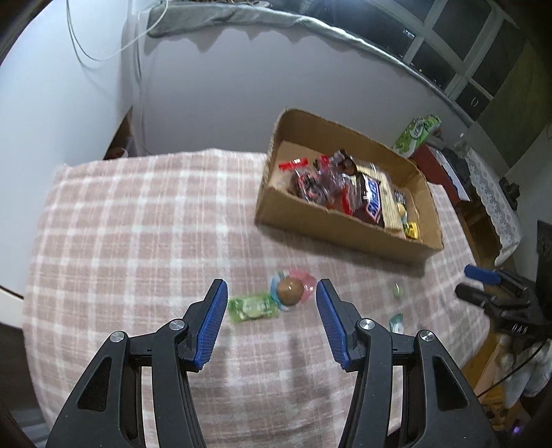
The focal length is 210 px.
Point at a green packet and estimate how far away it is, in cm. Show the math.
Pixel: (248, 307)
Edges: (251, 295), (254, 319)
Span in pixels = √((254 - 251)² + (319 - 295)²) = 24 px
True span ≈ 2.3 cm
Depth = focal length × true span / span in pixels = 210 × 2.3 / 24 = 20.1 cm
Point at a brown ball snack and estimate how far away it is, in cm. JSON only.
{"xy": [290, 288], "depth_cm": 19.4}
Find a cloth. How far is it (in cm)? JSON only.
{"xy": [135, 238], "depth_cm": 19.4}
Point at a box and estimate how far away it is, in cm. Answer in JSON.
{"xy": [302, 134], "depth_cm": 30.3}
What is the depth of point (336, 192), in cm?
21.7
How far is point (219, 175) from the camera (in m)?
0.259
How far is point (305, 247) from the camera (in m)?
0.242
